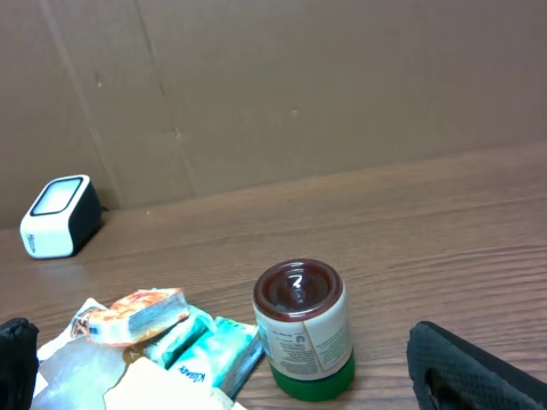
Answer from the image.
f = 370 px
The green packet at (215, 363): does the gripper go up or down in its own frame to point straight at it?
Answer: Down.
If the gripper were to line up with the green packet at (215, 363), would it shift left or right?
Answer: Left.
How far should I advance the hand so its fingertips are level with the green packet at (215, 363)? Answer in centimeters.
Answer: About 13.5 cm.
